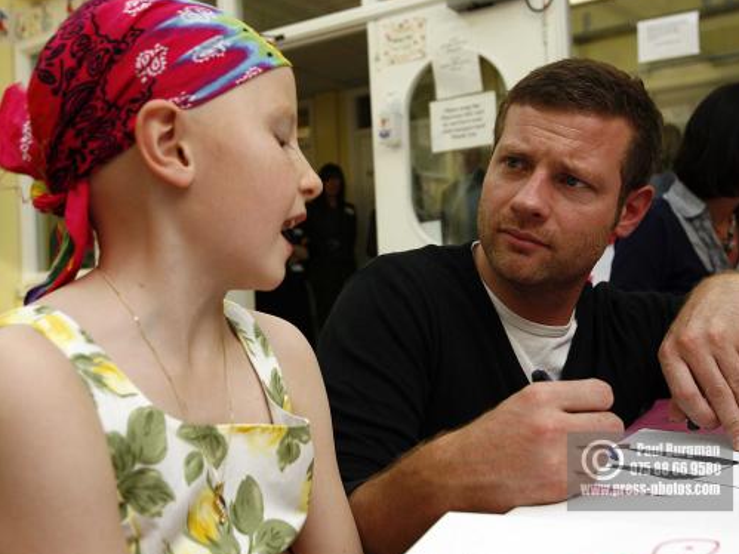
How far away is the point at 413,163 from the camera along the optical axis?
3.09 m

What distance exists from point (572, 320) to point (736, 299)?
0.26 metres

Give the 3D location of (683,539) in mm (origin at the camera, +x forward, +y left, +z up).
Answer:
(420, -179, -150)

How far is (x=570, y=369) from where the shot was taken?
1.08 metres

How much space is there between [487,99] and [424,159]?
36 cm

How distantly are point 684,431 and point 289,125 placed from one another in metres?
0.52

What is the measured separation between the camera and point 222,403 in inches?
25.3

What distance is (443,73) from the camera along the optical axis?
2953 mm

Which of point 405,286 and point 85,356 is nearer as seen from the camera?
point 85,356

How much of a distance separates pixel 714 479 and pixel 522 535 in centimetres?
24

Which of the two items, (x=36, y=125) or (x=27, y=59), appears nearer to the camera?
(x=36, y=125)

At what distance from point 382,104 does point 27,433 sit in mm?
2809

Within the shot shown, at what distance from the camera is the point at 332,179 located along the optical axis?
5.66m

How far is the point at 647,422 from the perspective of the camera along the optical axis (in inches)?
34.4

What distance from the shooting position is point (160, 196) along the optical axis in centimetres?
60

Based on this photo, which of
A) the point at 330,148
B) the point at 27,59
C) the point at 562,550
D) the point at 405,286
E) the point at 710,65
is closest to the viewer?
the point at 562,550

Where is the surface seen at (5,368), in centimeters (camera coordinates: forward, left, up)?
(47, 24, -6)

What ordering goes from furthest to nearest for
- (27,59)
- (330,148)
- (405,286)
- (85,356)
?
(330,148), (27,59), (405,286), (85,356)

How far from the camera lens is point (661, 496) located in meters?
0.53

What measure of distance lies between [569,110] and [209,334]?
2.21 ft

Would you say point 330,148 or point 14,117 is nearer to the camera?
point 14,117

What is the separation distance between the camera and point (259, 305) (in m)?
5.04

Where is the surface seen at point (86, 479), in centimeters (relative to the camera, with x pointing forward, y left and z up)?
(47, 19, -13)
